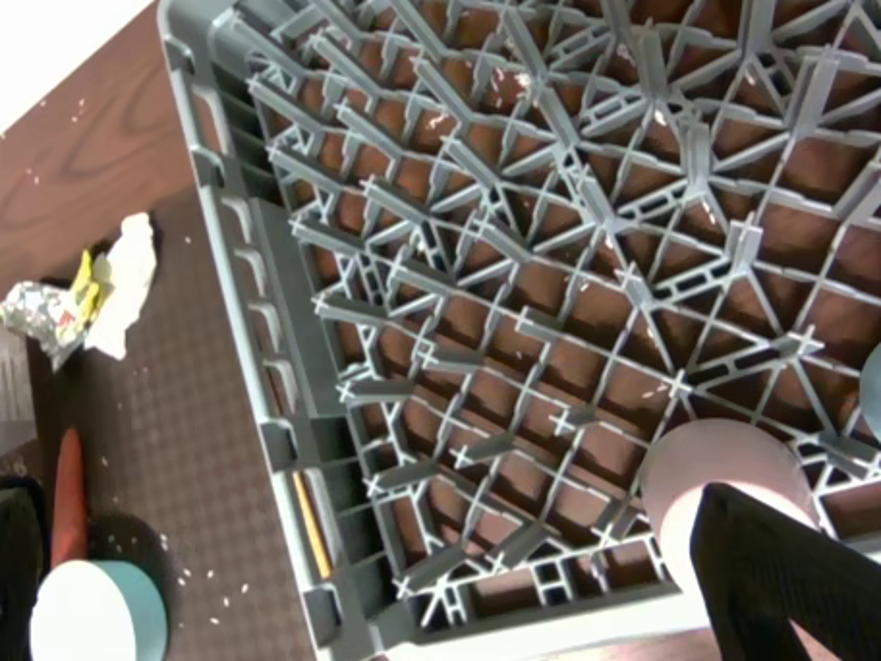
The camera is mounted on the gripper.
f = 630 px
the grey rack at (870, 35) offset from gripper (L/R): Right: 25 centimeters.
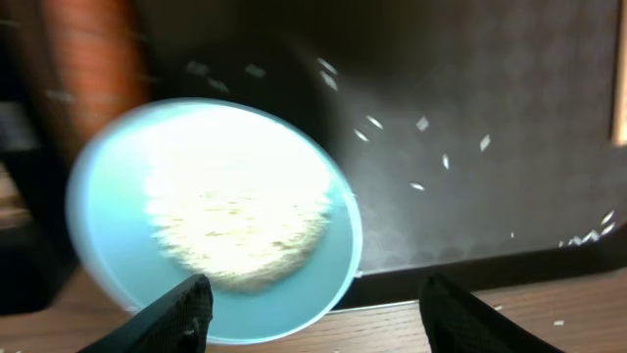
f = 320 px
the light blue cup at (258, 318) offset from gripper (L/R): Left: 3 centimeters.
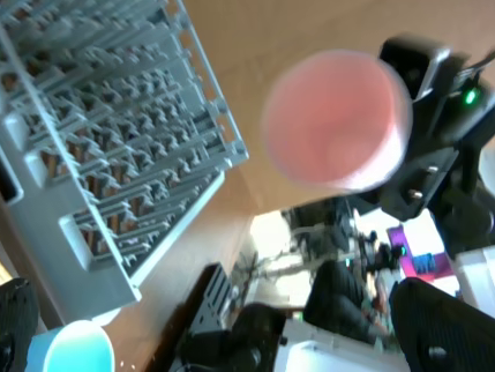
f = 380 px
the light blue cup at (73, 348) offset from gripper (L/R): Left: 13 centimeters.
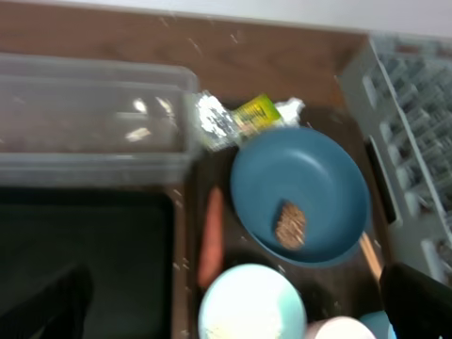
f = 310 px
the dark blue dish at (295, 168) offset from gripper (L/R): Right: 9 centimeters.
